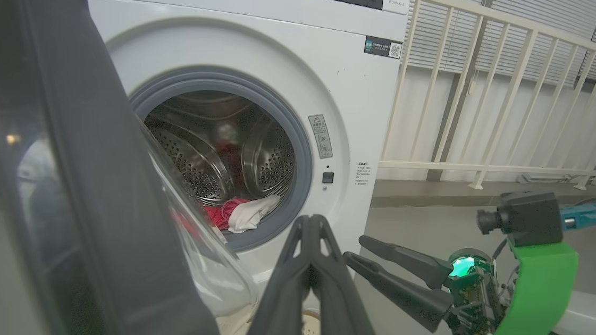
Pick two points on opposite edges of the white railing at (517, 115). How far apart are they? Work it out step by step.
Actual size: about 85.7 cm
Edges: (505, 172), (537, 23)
Apparent size = sqrt((537 - 505)^2 + (172 - 23)^2) = 152 px
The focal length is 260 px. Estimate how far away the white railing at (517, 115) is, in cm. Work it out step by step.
Distance = focal length * actual size / apparent size = 260 * 85.7 / 152 = 146.6 cm
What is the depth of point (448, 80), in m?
1.456
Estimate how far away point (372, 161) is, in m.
0.482
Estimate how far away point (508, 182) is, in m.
1.748
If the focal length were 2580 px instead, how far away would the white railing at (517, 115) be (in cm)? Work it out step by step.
Distance = focal length * actual size / apparent size = 2580 * 85.7 / 152 = 1454.6 cm
